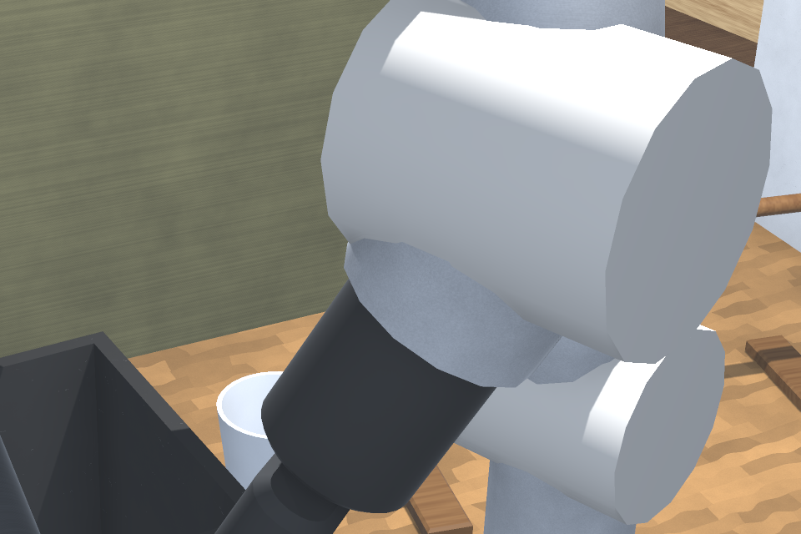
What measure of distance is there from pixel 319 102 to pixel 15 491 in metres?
0.746

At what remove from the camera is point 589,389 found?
2.972 ft

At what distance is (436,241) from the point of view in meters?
0.623

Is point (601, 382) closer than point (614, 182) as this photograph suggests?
No

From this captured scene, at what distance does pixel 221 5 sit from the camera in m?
1.533

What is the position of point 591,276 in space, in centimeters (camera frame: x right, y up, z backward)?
(6.0, -0.3, -58.3)

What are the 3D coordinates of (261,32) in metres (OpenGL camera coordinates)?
(-0.117, 0.197, -1.564)

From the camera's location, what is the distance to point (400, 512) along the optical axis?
46.62 inches

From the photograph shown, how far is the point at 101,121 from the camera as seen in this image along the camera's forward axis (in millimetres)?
1526

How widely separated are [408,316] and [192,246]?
1.008 m

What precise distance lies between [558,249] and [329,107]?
106.0 cm

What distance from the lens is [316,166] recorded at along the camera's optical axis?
1.654 m

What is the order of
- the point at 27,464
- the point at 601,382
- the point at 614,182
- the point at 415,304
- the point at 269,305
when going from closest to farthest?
the point at 614,182 < the point at 415,304 < the point at 601,382 < the point at 27,464 < the point at 269,305

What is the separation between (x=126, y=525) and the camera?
104.5 centimetres

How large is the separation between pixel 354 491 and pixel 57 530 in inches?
17.12

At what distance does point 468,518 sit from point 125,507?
0.234m

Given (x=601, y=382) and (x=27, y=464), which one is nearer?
(x=601, y=382)

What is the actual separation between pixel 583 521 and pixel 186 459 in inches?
8.14

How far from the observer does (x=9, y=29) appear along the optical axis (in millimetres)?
1449

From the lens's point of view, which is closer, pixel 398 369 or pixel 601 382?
pixel 398 369

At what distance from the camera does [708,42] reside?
4312mm

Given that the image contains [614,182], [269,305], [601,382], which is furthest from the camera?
[269,305]

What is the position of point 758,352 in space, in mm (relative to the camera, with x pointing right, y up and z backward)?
(262, -62, -1358)
